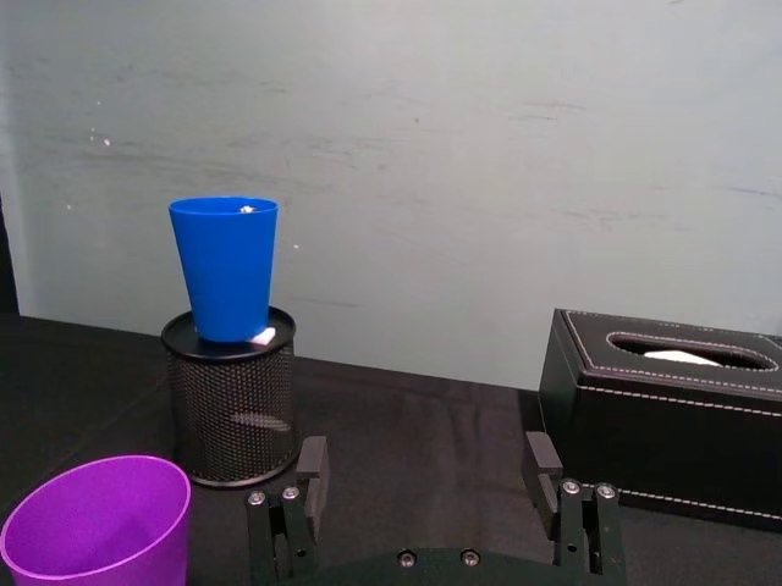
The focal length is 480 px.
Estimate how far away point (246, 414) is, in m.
0.294
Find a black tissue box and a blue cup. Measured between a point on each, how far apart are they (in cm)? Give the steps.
Black tissue box: at (665, 409), depth ~ 29.2 cm
Blue cup: at (224, 269), depth ~ 27.2 cm
Difference across the image ~ 27.6 cm
Depth difference = 29.2 - 27.2 = 2.0 cm
Total distance = sqrt(difference across the image**2 + depth difference**2) = sqrt(27.6**2 + 2.0**2) = 27.7 cm
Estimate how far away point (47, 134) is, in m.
0.789
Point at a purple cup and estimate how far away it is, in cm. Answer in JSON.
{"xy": [99, 531], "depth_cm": 21.1}
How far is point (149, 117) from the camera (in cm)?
75.4
